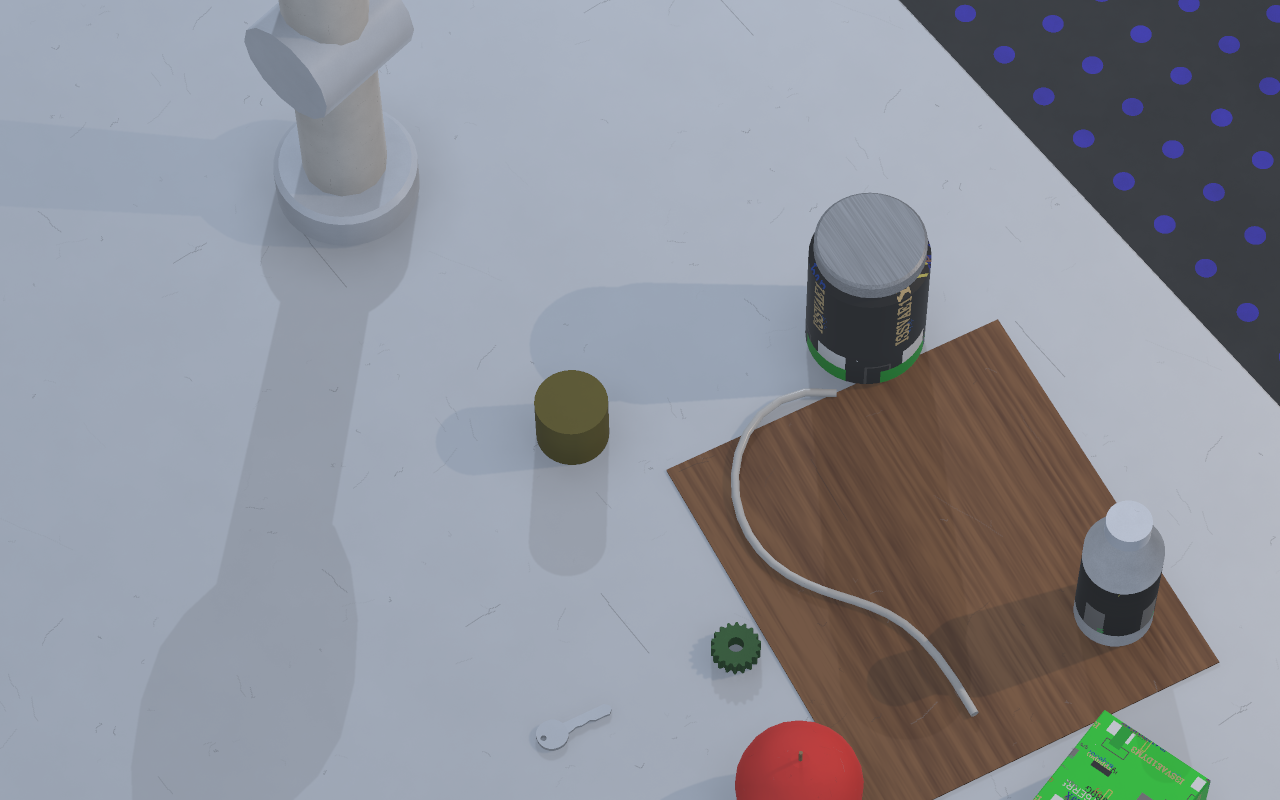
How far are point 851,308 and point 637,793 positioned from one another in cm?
35.0

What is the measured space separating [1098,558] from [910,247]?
0.246 metres

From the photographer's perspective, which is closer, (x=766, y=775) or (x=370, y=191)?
(x=766, y=775)

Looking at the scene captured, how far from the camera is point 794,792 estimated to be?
2.783 m

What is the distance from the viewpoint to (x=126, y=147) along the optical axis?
311.4 cm

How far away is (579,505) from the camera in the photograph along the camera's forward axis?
2968 mm

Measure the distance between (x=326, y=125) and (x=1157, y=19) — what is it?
54.19 inches

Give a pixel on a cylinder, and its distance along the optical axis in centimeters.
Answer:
(571, 417), 295.3 centimeters

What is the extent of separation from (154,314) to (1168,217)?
1.292 m

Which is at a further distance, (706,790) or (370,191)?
(370,191)

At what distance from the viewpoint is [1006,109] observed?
4103mm

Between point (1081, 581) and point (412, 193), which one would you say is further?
point (412, 193)

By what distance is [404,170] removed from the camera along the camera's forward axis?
3.061m

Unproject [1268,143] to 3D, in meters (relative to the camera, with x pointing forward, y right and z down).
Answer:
(4.081, 0.579, -0.236)

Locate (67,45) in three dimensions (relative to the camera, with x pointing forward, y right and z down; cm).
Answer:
(315.8, -40.8, -25.3)

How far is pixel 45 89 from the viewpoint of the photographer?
3.140 m

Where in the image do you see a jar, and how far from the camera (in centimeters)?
[867, 288], 290.3 centimeters

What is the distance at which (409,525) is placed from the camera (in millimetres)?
2961

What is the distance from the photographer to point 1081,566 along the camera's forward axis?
112.71 inches
